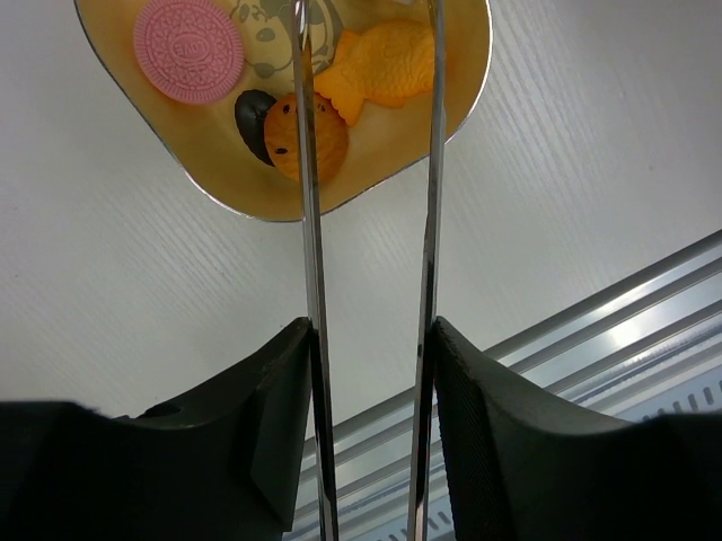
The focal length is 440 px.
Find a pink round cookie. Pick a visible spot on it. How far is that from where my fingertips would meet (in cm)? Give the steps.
Where the fingertips would meet: pixel (369, 328), depth ≈ 14.9 cm
Pink round cookie: pixel (188, 45), depth ≈ 18.6 cm
Forward = object depth - fingertip depth = 18.6 - 14.9 = 3.7 cm
Right of the fingertips ≈ -7.7 cm
Down from the fingertips ≈ -11.5 cm
Total distance = sqrt(forward^2 + right^2 + down^2) = sqrt(3.7^2 + (-7.7)^2 + (-11.5)^2) = 14.3 cm
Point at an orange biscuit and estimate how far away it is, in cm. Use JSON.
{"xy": [279, 129], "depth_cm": 19.6}
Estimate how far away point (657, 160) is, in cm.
23.5
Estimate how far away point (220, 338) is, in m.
0.264
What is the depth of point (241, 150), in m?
0.207
